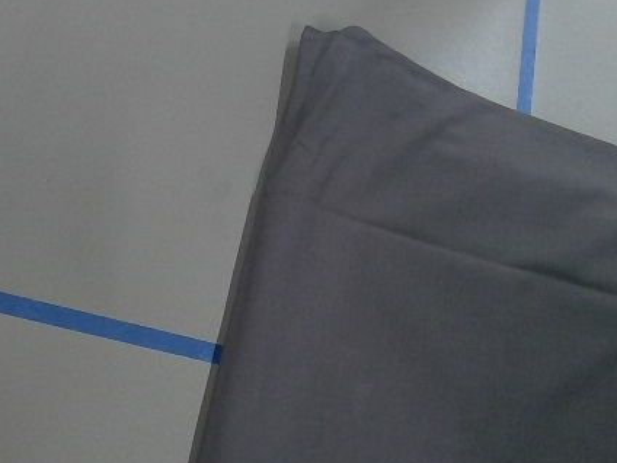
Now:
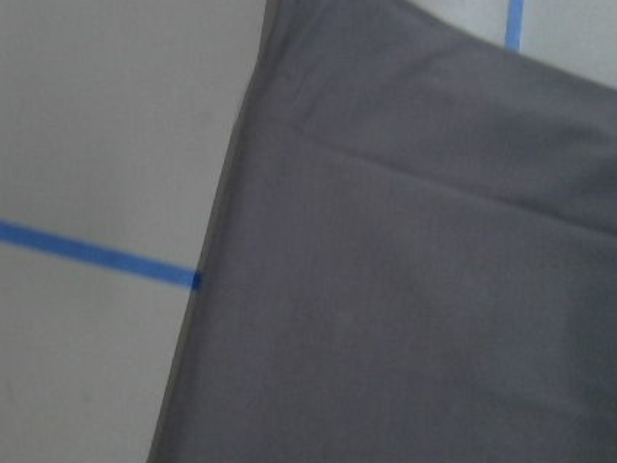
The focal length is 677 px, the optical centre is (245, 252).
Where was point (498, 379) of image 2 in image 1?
[516, 447]
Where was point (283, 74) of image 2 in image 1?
[299, 145]
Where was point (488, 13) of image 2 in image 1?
[500, 73]
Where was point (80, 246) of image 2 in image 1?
[103, 323]
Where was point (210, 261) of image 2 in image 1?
[230, 335]
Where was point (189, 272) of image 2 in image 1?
[210, 347]
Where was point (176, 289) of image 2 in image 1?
[197, 363]
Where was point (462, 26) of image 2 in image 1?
[474, 92]
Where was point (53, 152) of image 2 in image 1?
[75, 228]
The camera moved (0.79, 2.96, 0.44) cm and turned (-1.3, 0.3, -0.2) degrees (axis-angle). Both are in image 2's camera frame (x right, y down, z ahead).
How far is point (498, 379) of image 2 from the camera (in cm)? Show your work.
In image 1: (516, 447)
Lens distortion: small
With the camera's turn undone = (516, 447) rotated by (1.3, -0.3, 0.2) degrees = (510, 431)
Shift in y = 431 - 379 = 52 px
Pixels from centre = 431 - 252 = 179 px
Depth = (focal length * move down - pixels from centre * move ahead) / shift = (677 * 2.96 - 179 * 0.44) / 52 = (2003.92 - 78.76) / 52 = 1925.16 / 52 = 37.0 cm
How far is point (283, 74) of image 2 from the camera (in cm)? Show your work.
In image 1: (299, 145)
Lens distortion: small
With the camera's turn undone = (299, 145) rotated by (1.3, -0.3, 0.2) degrees = (296, 129)
Shift in y = 129 - 74 = 55 px
Pixels from centre = 129 - 252 = -123 px
Depth = (focal length * move down - pixels from centre * move ahead) / shift = (677 * 2.96 - (-123) * 0.44) / 55 = (2003.92 - (-54.12)) / 55 = 2058.04 / 55 = 37.4 cm
